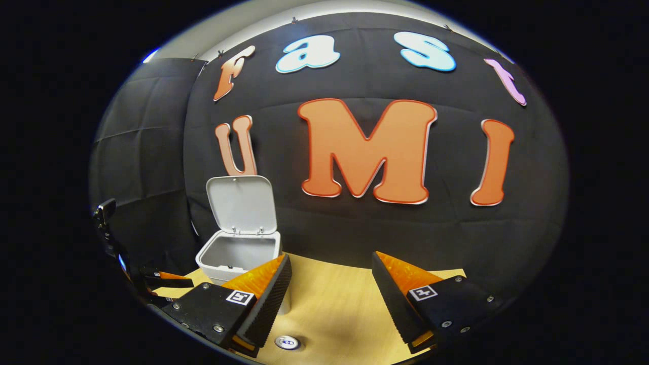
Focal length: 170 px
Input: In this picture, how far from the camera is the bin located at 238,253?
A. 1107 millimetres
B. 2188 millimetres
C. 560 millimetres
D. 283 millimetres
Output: C
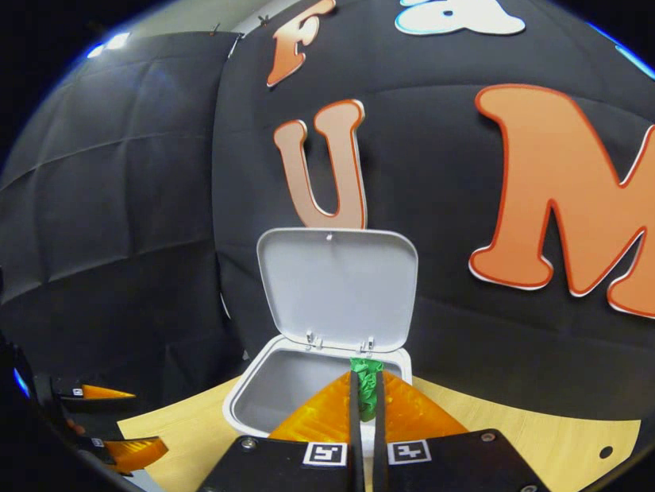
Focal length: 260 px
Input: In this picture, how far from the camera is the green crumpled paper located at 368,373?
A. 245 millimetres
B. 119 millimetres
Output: B
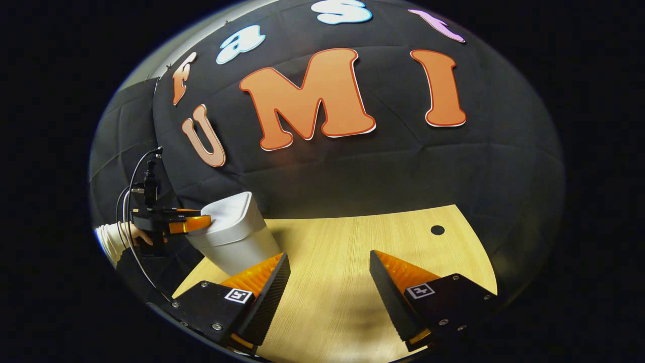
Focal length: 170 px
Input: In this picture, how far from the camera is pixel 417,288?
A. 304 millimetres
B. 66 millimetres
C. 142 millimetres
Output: B
